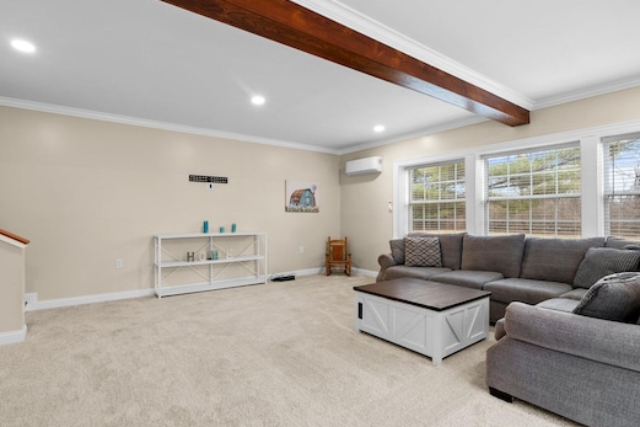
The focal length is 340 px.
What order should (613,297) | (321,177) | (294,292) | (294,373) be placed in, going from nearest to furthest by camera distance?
(613,297)
(294,373)
(294,292)
(321,177)

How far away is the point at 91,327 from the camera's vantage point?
3.23 meters

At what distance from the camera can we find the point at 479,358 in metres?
2.80

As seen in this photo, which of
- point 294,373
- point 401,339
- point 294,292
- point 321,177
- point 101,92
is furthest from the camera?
point 321,177

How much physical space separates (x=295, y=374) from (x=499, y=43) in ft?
10.3

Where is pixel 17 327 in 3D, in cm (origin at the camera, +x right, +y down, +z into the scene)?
(-277, 105, 282)

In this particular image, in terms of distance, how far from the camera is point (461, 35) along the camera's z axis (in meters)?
2.82

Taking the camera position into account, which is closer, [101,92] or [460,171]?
[101,92]

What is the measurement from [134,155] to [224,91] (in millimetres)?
1869

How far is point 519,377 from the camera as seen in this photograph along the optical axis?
2102 mm

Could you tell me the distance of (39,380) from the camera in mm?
2168

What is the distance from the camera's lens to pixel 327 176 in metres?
6.87

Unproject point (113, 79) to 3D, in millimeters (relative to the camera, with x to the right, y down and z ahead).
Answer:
(-2114, -1364, 3269)

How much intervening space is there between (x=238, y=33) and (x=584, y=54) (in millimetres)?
3042

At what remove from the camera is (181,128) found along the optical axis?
16.2 feet

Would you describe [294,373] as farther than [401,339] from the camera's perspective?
No

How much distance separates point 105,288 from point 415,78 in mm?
4490

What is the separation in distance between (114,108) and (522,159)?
5.44 m

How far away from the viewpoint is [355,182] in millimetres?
6747

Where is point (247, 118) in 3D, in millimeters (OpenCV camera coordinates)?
(-1051, -1341, 4719)

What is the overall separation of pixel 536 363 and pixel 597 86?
3.47 metres

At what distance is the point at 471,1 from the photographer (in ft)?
7.79

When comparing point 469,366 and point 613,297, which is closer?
point 613,297
